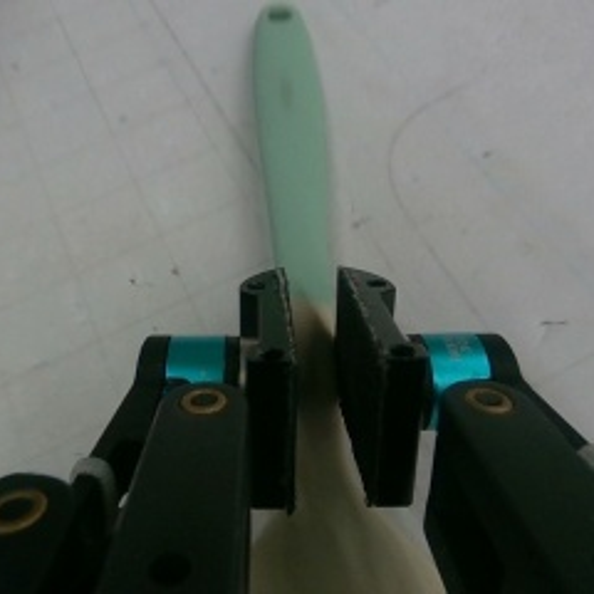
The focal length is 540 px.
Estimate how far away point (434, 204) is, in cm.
13.3
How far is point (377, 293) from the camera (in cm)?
8.9
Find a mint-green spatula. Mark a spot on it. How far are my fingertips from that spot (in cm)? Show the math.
Where the fingertips would meet: at (299, 327), depth ≈ 11.2 cm
Mint-green spatula: at (295, 137), depth ≈ 14.6 cm
Ahead = object depth − fingertip depth = 14.6 − 11.2 = 3.4 cm
Right of the fingertips ≈ 0.2 cm
Down from the fingertips ≈ -5.0 cm
Total distance = √(ahead² + right² + down²) = √(3.4² + 0.2² + (-5.0)²) = 6.0 cm
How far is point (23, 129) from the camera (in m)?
0.162
